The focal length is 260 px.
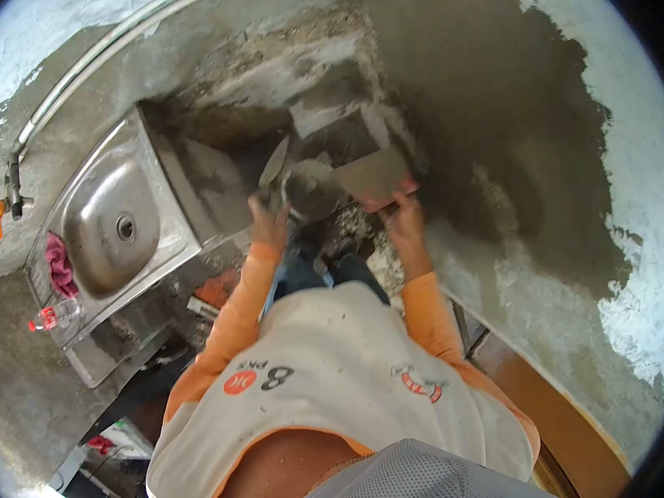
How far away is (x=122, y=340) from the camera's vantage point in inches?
36.55

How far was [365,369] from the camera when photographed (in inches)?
10.28

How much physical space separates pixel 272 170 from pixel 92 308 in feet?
2.310

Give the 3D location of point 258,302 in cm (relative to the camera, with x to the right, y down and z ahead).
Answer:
(-13.1, 9.6, 44.0)

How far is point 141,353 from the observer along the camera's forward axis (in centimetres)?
108.2

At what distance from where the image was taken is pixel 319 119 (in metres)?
1.036

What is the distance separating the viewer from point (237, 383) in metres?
0.257

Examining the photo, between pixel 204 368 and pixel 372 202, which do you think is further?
pixel 372 202

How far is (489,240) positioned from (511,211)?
15.0 centimetres

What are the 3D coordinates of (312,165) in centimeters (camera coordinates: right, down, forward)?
(-8.7, -40.2, 118.2)

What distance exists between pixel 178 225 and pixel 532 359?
103.4cm

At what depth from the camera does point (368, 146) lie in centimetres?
130.5

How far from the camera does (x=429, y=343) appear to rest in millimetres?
420

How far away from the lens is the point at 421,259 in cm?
48.7

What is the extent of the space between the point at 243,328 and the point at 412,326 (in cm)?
31.7

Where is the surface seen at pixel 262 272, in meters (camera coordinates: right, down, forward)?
(-0.127, 0.044, 0.456)

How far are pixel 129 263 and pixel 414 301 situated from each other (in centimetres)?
87.0

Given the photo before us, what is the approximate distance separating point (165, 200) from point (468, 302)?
3.644 ft

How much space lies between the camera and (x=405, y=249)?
1.647 feet
